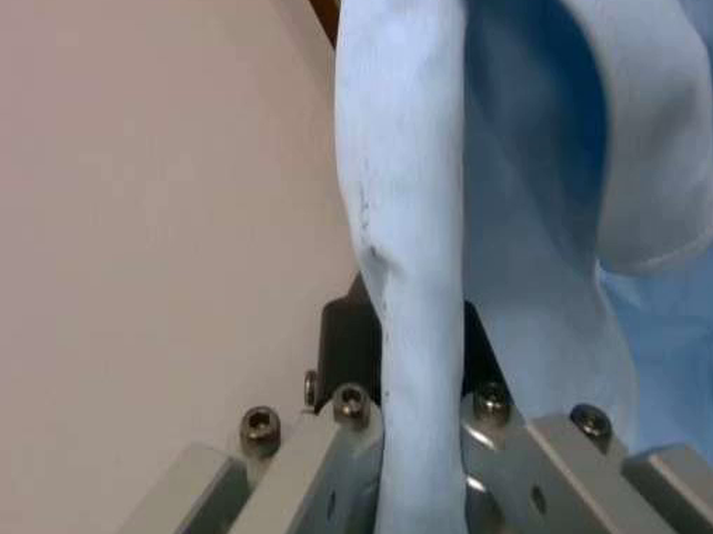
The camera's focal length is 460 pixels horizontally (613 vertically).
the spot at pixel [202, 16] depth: 0.64 m
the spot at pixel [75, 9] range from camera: 0.50 m
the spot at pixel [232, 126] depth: 0.64 m
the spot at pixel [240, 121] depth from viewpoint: 0.65 m
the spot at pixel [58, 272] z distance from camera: 0.43 m
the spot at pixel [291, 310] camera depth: 0.65 m
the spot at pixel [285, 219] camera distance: 0.68 m
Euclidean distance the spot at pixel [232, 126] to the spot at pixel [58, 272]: 0.28 m
